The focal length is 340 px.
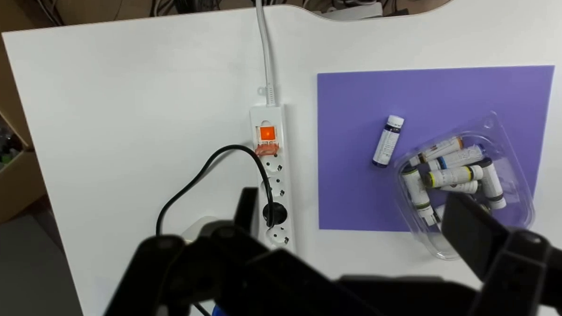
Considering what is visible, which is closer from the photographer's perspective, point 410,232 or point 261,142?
point 261,142

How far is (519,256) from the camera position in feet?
0.31

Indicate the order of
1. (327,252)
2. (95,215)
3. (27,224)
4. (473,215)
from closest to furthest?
(473,215) < (327,252) < (95,215) < (27,224)

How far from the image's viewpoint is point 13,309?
1.32 metres

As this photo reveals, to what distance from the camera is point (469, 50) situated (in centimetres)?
48.2

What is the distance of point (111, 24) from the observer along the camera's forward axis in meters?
0.55

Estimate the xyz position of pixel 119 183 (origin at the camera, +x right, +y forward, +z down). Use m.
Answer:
(-0.289, 0.625, 0.047)

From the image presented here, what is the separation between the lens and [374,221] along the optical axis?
0.58 metres

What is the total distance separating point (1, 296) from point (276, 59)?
1466mm

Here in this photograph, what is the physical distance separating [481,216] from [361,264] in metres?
0.51

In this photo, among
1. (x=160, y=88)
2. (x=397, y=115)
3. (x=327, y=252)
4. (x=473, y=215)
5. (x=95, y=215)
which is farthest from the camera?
(x=95, y=215)

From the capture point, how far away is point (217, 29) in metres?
0.52

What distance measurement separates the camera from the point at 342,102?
525mm

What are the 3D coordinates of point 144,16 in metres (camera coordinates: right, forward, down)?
(-0.549, 1.408, -0.568)

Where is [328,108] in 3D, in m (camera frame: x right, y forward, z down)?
(0.073, 0.531, -0.076)

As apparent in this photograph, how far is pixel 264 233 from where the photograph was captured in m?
0.59

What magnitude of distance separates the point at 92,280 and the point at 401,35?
0.73 metres

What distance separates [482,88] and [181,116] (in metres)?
0.46

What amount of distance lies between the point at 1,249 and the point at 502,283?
1785 millimetres

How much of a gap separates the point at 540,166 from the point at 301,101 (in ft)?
1.23

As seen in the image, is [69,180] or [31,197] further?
[31,197]

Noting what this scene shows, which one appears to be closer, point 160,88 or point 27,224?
point 160,88

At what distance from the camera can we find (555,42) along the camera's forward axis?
46.4cm
